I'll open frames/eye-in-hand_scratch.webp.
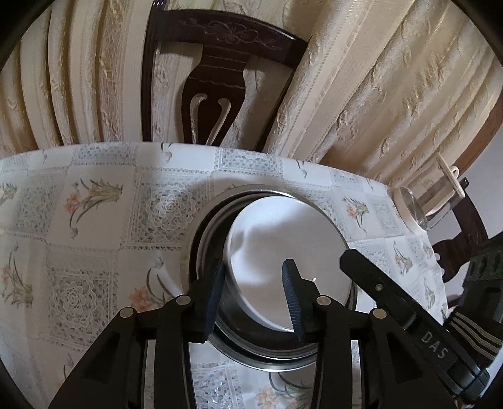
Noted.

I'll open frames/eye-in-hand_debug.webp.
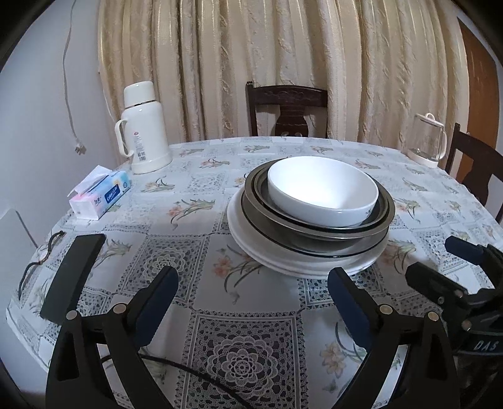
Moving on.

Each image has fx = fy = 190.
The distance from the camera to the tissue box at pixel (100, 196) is 290 millimeters.
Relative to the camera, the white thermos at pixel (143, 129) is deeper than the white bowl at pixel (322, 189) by 174 millimeters.
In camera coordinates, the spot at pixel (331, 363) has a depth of 114 millimeters.
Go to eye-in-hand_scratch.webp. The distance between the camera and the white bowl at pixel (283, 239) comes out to 169 millimeters.
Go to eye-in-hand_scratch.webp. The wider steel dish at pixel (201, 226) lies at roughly 141 millimeters from the camera.
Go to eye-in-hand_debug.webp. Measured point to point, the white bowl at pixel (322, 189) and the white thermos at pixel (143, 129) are 435 millimeters apart.
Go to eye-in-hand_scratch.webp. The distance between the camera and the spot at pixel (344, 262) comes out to 133 millimeters.
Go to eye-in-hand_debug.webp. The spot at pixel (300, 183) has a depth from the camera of 219 millimeters.
